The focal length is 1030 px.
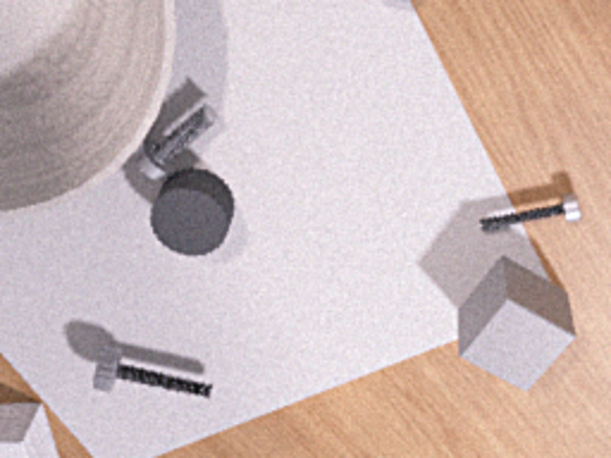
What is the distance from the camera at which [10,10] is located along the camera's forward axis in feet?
1.236

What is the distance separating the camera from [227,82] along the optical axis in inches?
15.16

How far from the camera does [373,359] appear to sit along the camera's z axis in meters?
0.441

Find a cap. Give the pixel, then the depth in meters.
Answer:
(192, 213), 0.394 meters

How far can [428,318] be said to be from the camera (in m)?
0.427

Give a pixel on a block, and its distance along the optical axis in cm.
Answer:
(514,323), 38.5 cm

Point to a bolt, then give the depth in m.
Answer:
[173,144], 0.387 m
